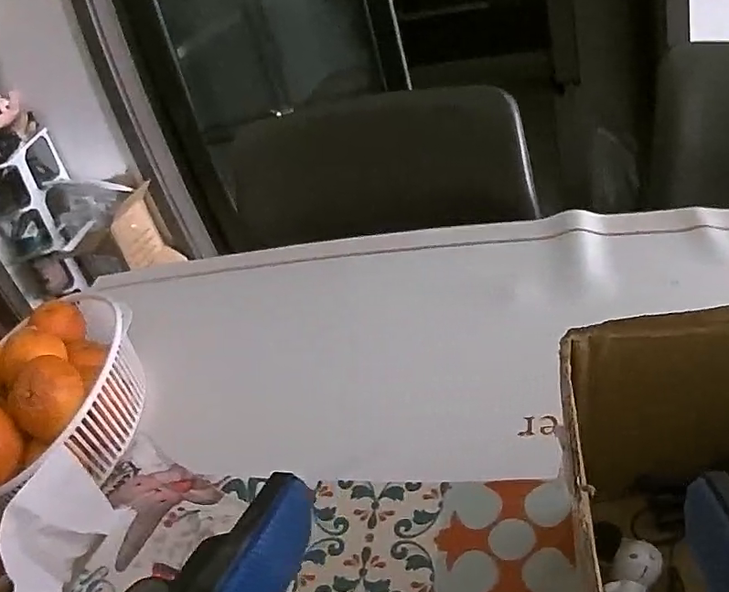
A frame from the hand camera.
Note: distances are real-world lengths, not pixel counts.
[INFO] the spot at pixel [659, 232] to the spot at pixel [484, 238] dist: 18 cm
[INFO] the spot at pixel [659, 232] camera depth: 49 cm
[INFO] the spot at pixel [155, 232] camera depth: 178 cm
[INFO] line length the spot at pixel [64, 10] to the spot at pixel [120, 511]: 162 cm
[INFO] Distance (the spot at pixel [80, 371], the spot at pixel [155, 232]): 142 cm
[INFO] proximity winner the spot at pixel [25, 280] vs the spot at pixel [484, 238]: the spot at pixel [484, 238]
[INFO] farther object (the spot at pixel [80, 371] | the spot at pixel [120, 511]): the spot at pixel [80, 371]
